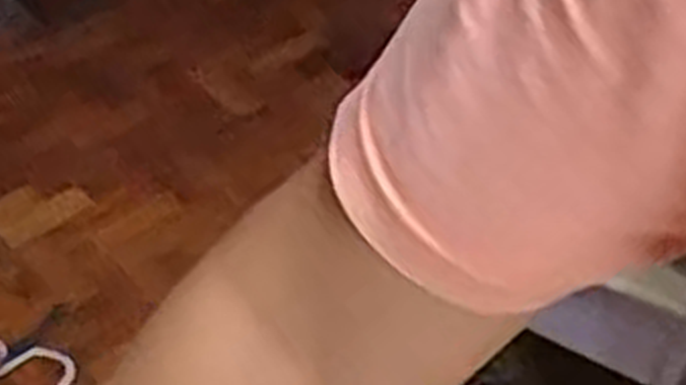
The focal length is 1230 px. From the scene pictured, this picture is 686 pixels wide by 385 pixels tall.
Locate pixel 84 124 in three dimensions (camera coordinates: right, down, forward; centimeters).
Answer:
(-39.8, -10.4, 187.7)

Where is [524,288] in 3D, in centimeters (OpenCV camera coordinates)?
(4.8, 2.6, 32.7)

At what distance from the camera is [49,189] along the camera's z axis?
5.852ft

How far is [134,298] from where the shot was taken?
165.1cm

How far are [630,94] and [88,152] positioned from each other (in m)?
1.630

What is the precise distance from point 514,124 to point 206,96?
1.696 metres

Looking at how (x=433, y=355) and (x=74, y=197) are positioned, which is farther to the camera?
(x=74, y=197)

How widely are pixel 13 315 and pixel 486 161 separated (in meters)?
1.397

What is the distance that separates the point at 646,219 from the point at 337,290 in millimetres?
90

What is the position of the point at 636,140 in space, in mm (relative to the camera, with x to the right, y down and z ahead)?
(68, -12, 287)

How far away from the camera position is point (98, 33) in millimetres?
2017

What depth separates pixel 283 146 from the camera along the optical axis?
198.5 cm

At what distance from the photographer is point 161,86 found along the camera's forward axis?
1.939 meters

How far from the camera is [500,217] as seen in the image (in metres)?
0.310

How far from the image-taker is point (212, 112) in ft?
6.382

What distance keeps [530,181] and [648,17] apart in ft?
0.179

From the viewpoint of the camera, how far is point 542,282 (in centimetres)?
32.7

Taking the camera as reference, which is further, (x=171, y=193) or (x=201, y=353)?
(x=171, y=193)

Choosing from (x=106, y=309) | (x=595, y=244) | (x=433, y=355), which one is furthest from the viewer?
(x=106, y=309)

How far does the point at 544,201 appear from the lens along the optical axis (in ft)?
1.001

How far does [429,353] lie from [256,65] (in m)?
1.688

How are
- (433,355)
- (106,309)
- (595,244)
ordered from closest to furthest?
1. (595,244)
2. (433,355)
3. (106,309)
